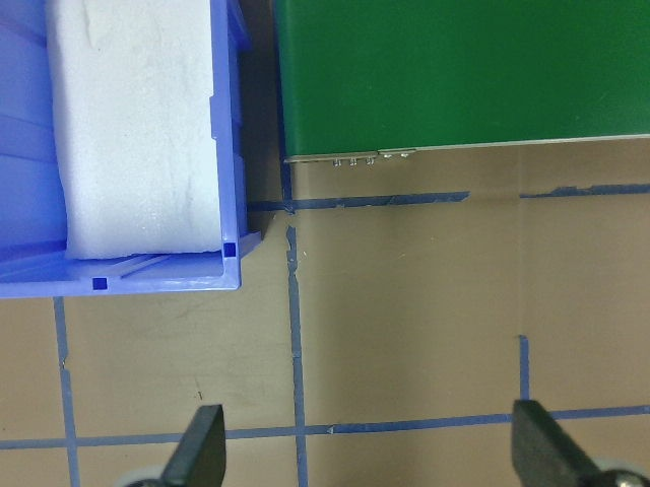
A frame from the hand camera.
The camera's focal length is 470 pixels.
How far does the surface at <108, 328> sit from the surface at <470, 165>? No need to be exact. Write numbers in words. forty centimetres
How much distance separates the camera from the surface at <131, 311>? No need to be exact. Write numbers in words. forty-eight centimetres
Need depth of the surface at <108, 328> from the camera. No need to be exact. Write numbers in words. forty-eight centimetres
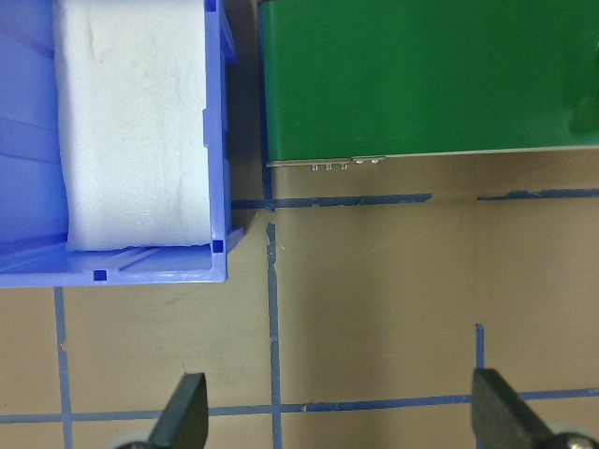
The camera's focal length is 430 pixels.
How far does the surface at <513, 113> sit from the surface at <56, 419>? No need to be exact. Write numbers in words. fifty-nine centimetres
How much distance separates the camera from the surface at <430, 246>? No need to be exact. Write numbers in words. fifty centimetres
Need depth of the surface at <361, 93> from the camera. No need to be exact. Write numbers in words. forty-one centimetres
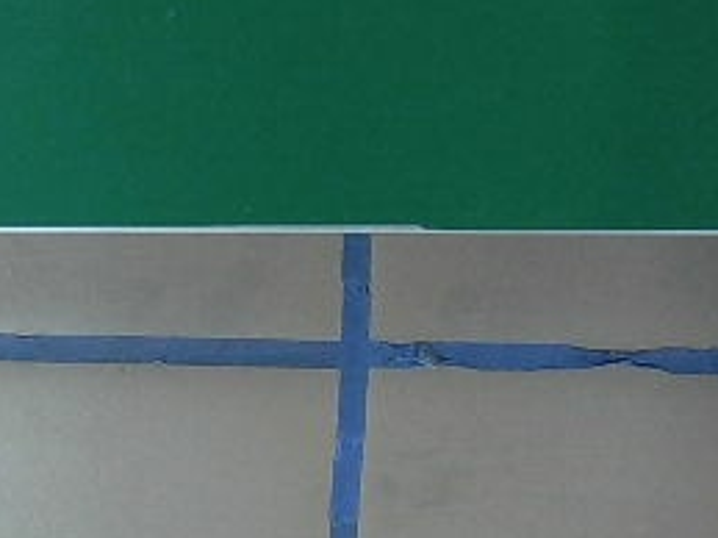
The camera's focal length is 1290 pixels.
How far does the surface at <328, 328> sit from the surface at <630, 361>? No need to be exact. Write numbers in words. eleven centimetres
How much distance separates the camera from the surface at <708, 51>? No need to be exact. Write numbers in words. thirty-nine centimetres
Need depth of the surface at <630, 361> from the camera. No need to be exact. Write numbers in words. forty-seven centimetres
